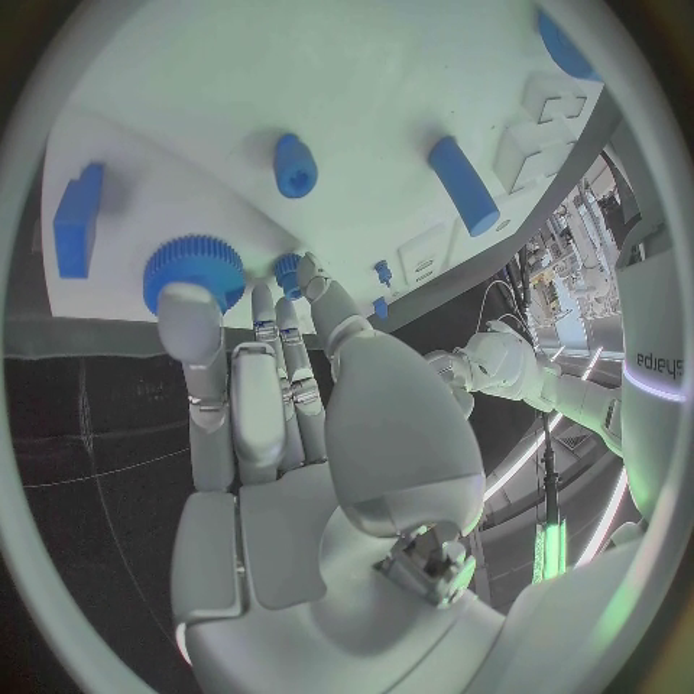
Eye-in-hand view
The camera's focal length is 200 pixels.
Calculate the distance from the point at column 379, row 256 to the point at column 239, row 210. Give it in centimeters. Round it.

13 cm.

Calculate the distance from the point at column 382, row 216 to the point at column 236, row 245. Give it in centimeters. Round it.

9 cm.

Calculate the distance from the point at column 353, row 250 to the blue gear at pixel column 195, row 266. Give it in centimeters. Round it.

11 cm.

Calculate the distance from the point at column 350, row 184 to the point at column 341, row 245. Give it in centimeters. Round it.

5 cm.

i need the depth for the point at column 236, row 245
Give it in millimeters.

93 mm.

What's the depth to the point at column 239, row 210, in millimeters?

76 mm.

